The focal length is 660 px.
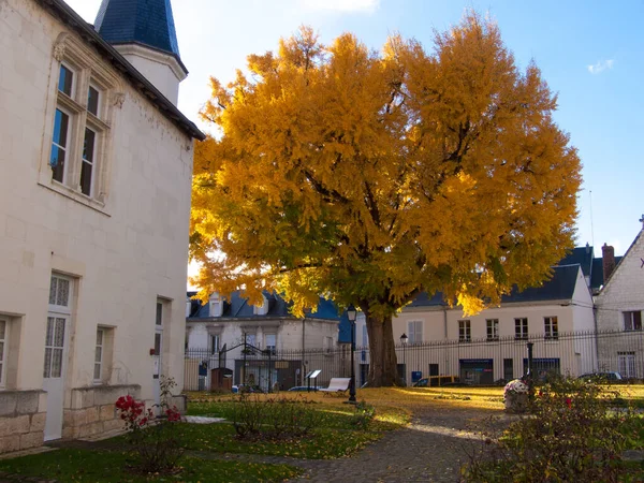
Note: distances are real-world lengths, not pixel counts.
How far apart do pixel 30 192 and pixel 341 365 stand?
35.6 meters

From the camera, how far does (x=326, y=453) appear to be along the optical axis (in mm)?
10094

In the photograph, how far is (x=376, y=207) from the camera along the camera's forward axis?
23234 millimetres

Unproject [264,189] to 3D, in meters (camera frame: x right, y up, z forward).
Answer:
(-1.79, 1.62, 20.58)

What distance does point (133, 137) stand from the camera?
41.7ft

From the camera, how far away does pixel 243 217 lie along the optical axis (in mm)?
20844

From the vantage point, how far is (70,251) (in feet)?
34.3

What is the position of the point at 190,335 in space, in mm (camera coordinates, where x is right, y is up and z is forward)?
(-9667, -6905, 48594)

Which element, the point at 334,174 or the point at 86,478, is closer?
the point at 86,478

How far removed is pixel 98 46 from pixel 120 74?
866 millimetres

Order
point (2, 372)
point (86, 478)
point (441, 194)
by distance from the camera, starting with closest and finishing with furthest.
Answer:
point (86, 478), point (2, 372), point (441, 194)

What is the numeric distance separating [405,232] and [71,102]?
1335 cm

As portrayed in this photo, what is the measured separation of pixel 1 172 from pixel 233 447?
524cm

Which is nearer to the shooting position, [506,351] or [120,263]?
[120,263]

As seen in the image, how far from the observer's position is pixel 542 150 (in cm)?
2109

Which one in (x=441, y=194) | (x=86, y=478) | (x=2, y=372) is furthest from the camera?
(x=441, y=194)

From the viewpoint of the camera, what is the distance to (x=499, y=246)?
76.1 ft

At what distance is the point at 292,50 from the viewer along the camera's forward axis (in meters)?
24.2

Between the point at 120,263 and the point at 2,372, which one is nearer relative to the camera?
the point at 2,372

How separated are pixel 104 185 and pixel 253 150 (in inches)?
367

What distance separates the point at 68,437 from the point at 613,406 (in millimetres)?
8434

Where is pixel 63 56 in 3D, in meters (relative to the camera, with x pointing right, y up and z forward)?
(-4.06, 2.91, 10.40)

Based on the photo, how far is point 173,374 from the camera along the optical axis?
14.4m
